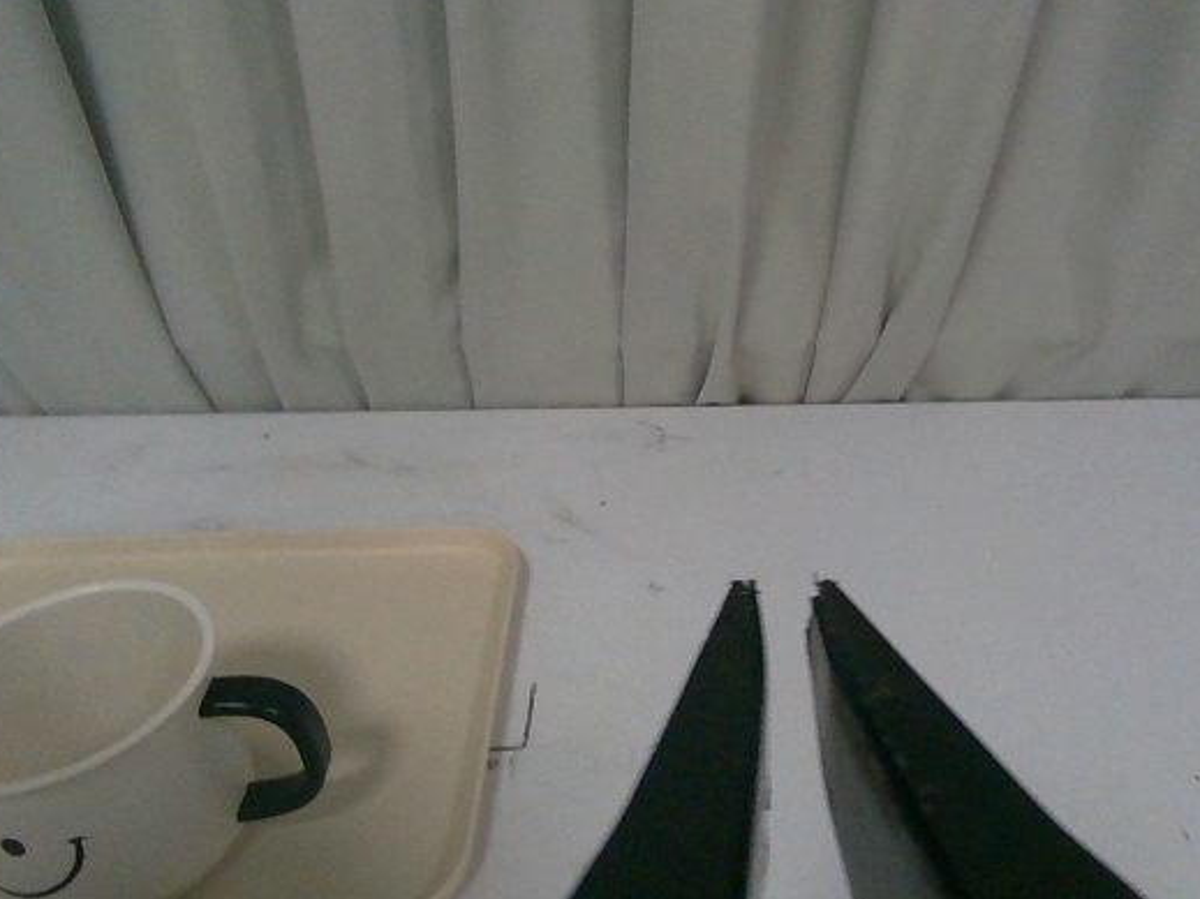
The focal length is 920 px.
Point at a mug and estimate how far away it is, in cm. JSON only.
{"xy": [91, 784], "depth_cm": 28.4}
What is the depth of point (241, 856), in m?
0.346
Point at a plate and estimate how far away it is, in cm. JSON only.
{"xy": [387, 625], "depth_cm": 45.4}
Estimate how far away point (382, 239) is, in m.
0.530
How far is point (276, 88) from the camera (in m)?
0.487
